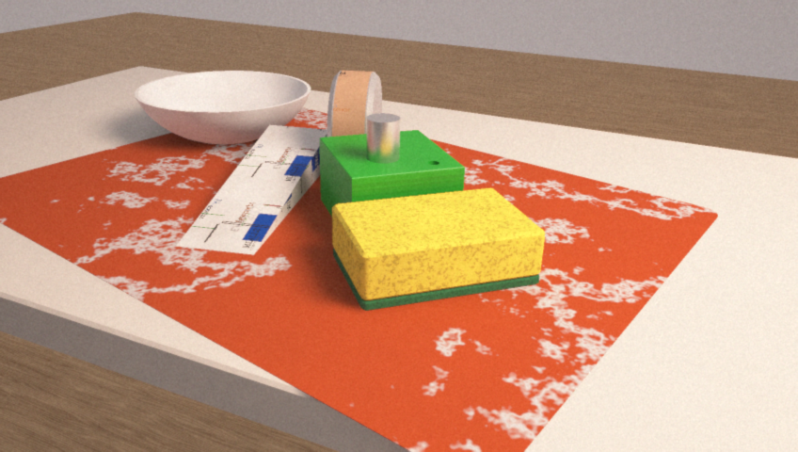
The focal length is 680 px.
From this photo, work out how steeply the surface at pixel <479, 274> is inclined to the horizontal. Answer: 90 degrees
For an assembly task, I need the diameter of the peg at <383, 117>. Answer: 0.023 m
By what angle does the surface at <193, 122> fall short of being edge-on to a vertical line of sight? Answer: 31 degrees
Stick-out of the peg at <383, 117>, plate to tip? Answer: 0.028 m
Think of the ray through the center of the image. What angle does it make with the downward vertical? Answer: 65 degrees
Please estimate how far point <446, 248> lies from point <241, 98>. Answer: 0.421 m
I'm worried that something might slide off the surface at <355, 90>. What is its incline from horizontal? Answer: 37 degrees
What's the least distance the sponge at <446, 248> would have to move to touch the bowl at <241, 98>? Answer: 0.203 m
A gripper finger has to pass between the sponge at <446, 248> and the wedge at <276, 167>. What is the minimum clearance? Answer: 0.050 m
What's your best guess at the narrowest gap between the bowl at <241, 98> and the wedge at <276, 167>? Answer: 0.012 m
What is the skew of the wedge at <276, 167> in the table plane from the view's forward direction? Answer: 10 degrees
